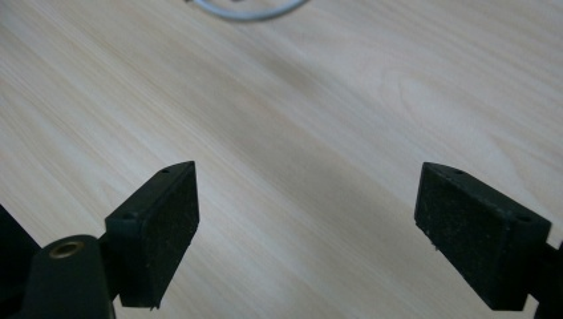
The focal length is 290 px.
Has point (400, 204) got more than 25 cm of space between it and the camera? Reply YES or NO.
NO
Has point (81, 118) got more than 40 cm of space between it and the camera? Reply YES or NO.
NO
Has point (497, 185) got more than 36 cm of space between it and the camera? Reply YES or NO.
NO
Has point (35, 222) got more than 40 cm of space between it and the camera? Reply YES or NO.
NO
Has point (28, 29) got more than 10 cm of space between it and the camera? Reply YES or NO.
YES
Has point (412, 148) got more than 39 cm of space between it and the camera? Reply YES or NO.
NO
